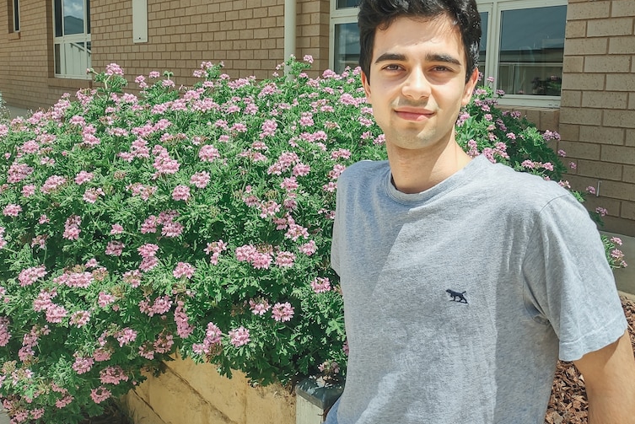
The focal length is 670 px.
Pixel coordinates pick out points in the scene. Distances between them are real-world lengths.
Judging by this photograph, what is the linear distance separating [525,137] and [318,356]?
207 cm

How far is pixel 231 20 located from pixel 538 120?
4.27 m

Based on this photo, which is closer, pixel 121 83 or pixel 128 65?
pixel 121 83

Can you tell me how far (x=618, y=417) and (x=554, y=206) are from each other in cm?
42

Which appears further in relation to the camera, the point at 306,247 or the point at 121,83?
the point at 121,83

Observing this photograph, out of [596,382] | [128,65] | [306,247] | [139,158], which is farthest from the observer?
[128,65]

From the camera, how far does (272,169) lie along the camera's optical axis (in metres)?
2.84

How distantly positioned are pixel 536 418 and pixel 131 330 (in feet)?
5.86

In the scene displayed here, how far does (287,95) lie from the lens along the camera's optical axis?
4.10 meters

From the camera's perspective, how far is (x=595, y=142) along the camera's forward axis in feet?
16.2

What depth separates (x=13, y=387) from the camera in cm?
298

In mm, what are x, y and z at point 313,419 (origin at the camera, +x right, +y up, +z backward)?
(-15, -723, -2341)

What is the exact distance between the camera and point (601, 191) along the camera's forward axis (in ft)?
16.3

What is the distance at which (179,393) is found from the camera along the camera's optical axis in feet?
10.9

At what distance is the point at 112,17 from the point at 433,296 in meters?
10.8

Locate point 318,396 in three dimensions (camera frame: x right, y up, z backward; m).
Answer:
(0.00, -0.64, -2.31)

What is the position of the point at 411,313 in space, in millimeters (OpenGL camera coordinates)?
(191, -208, -1368)

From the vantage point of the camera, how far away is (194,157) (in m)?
3.15

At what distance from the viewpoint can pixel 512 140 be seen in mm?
3945

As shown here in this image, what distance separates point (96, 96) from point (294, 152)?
1903mm

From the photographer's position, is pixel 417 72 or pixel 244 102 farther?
pixel 244 102

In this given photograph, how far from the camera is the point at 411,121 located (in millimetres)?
1374

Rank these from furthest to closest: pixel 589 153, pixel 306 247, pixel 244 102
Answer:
pixel 589 153, pixel 244 102, pixel 306 247
